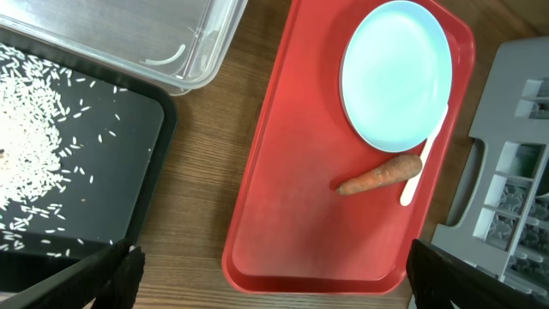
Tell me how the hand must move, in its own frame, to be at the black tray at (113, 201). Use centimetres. The TCP reaches the black tray at (113, 201) after a tool-frame translation of 15.1 centimetres to the left, 8.0 centimetres down and 14.3 centimetres forward.
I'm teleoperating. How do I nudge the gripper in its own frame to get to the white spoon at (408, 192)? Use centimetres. The fingertips will meet the white spoon at (408, 192) after a gripper-frame move of 19.4 centimetres to the right, 15.3 centimetres down and 26.7 centimetres forward.
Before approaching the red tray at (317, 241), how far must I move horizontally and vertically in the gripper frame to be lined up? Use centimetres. To center the red tray at (317, 241) on the tool axis, the gripper moves 5.6 centimetres to the right and 18.7 centimetres down.
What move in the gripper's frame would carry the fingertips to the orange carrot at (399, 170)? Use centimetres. Go 16.0 centimetres to the right, 10.2 centimetres down and 24.2 centimetres forward.
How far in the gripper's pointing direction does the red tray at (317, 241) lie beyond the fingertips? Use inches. 8.1 inches forward.
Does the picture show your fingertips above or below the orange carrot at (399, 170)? In the picture, the fingertips are below the orange carrot at (399, 170).
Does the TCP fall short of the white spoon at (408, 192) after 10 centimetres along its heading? yep
